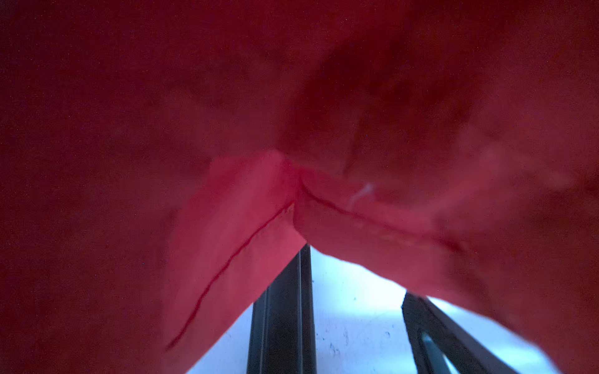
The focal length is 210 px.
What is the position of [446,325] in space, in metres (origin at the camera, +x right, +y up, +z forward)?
(0.051, -0.046, 0.073)

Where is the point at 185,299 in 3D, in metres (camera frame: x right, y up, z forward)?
(-0.040, -0.038, 0.073)

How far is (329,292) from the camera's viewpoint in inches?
6.12

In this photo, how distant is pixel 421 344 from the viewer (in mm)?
85

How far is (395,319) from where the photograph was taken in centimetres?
14.6

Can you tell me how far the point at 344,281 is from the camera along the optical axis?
0.160 metres

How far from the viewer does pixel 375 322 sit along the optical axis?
145 mm

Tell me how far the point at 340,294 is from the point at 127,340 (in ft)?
0.421

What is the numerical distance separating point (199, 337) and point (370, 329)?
11.3 cm

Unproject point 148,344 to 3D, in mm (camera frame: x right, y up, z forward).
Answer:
(-48, -47, 65)

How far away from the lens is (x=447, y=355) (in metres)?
0.069

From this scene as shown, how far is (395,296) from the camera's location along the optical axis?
0.154 m

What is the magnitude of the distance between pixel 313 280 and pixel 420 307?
0.281 feet

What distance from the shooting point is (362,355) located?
0.442 feet

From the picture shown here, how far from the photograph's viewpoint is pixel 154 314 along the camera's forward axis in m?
0.065
